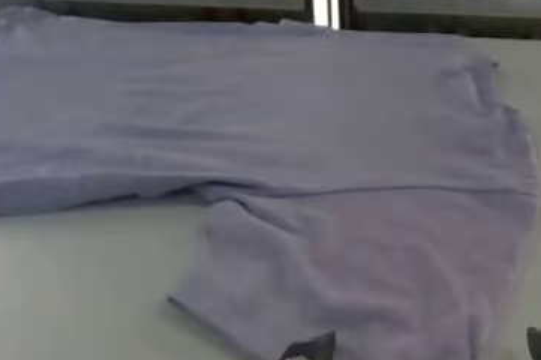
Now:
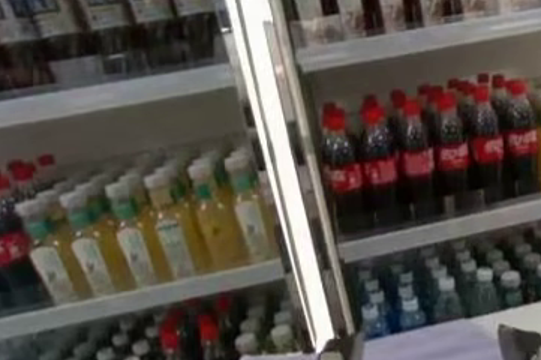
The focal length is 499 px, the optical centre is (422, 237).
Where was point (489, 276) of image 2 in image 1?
hidden
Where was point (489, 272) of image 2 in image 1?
hidden
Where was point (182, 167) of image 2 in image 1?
out of view
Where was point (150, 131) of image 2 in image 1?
out of view
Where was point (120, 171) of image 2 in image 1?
out of view
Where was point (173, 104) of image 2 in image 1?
out of view
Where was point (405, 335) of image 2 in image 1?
[400, 33]
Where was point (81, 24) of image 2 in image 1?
out of view
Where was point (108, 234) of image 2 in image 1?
out of view
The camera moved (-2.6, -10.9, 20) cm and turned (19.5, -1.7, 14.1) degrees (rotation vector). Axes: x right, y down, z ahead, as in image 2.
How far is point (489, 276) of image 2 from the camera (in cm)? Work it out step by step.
In image 1: hidden, so can't triangulate
Depth ≈ 100.9 cm
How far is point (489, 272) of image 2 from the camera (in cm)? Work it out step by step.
In image 1: hidden, so can't triangulate
Depth ≈ 101.0 cm
